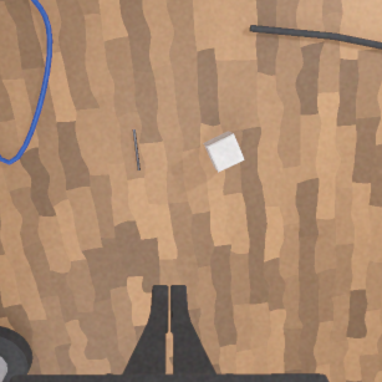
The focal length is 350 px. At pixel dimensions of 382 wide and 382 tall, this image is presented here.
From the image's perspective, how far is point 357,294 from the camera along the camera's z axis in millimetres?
444

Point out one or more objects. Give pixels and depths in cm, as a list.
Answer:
- cube (224, 151): 34.9 cm

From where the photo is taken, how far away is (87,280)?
1.321 ft

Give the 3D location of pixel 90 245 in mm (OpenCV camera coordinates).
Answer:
(-118, 64, 391)

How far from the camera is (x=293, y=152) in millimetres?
387

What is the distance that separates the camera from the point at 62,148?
1.182 feet

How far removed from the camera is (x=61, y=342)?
42.1 cm

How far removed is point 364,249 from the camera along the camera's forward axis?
42.8 cm

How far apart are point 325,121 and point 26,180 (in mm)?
327

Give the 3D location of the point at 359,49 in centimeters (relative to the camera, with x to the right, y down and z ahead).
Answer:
(16.8, -14.3, 36.6)

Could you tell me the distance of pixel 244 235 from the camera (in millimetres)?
408

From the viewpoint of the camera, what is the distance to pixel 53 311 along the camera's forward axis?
0.409 meters
